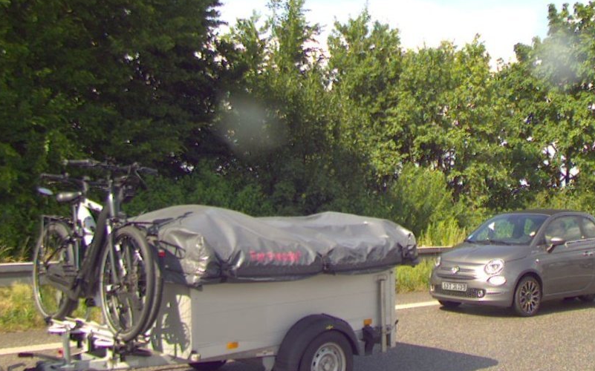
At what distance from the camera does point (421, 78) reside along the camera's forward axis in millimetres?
23592

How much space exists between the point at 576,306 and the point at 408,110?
13.6 meters

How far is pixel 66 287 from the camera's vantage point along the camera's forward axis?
5.82m

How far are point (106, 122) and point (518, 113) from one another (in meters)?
17.7

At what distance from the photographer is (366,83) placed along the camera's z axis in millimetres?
25999

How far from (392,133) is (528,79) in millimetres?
6029

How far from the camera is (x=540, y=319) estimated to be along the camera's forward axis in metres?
9.77

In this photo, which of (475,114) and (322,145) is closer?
(322,145)

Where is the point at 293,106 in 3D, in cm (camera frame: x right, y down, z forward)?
(-9, -182, 1782)

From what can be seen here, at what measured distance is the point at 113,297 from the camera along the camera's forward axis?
5.57 m

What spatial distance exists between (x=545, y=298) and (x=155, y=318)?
22.0 ft

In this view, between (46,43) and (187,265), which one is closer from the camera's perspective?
(187,265)

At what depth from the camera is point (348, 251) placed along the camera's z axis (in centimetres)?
571

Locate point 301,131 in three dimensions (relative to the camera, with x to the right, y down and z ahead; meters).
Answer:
(0.12, -1.21, 17.39)

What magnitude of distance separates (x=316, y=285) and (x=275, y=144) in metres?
11.4

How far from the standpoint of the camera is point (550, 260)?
1049cm

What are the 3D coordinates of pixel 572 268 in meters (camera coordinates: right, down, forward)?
(4.11, 1.20, 10.80)

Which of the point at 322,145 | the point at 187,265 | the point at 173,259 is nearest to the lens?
the point at 187,265

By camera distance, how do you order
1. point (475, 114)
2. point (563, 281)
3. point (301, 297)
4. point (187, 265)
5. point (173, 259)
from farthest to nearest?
point (475, 114)
point (563, 281)
point (301, 297)
point (173, 259)
point (187, 265)

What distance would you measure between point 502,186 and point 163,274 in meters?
25.2

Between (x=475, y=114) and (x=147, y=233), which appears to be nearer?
(x=147, y=233)

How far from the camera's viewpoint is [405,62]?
27.3 meters

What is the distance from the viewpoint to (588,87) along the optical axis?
99.1ft
